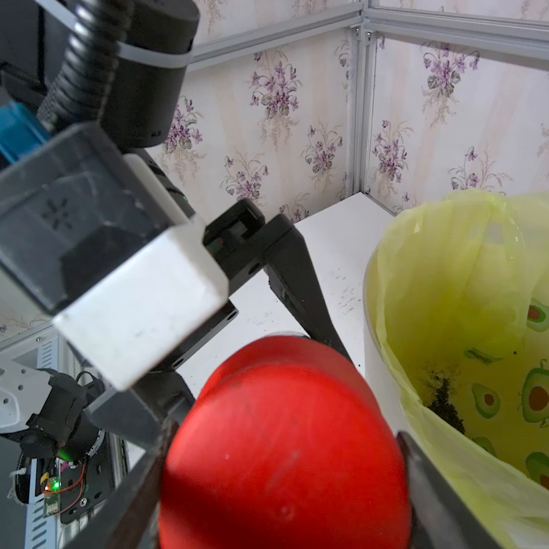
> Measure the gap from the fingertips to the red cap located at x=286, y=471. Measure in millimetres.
29 millimeters.
